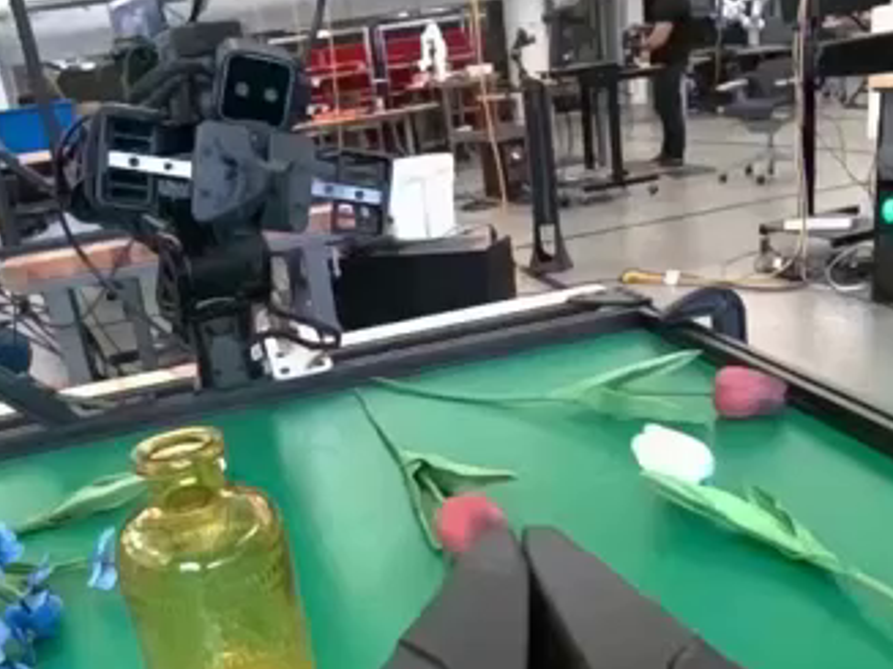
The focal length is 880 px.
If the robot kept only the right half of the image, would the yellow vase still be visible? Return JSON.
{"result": "no"}
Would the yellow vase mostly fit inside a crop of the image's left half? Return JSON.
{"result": "yes"}
